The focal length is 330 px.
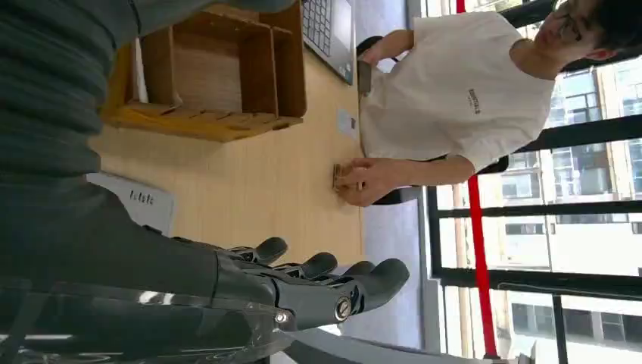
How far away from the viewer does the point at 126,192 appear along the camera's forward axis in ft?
1.039

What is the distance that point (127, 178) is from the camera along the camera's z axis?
0.324 m
